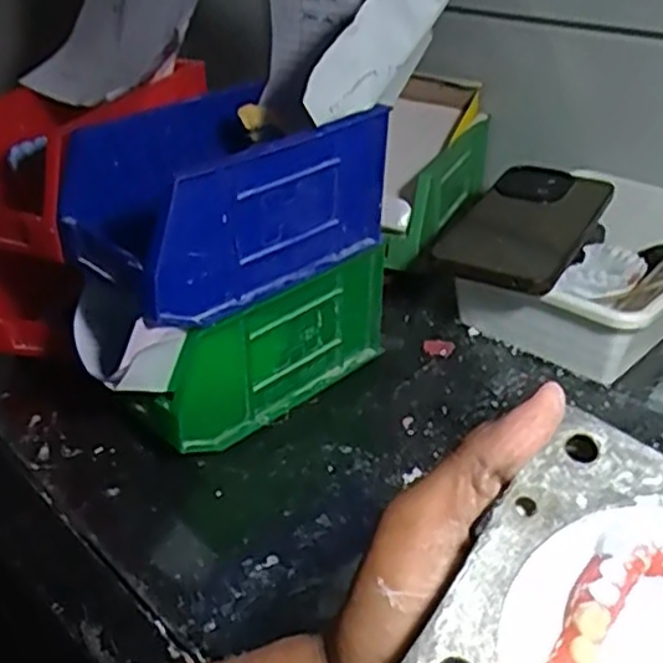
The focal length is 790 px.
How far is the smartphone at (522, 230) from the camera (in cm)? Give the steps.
Edges: (433, 262), (613, 187)
True size across the view: about 13.3 cm
Size in pixels = sqrt((613 - 433)^2 + (262 - 187)^2) = 195 px
Depth = focal length * true size / size in pixels = 790 * 13.3 / 195 = 53.9 cm
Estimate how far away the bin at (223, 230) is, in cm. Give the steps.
Edges: (60, 228), (380, 208)
True size across the view: about 18.5 cm
Size in pixels = sqrt((380 - 60)^2 + (228 - 208)^2) = 321 px
Depth = focal length * true size / size in pixels = 790 * 18.5 / 321 = 45.5 cm
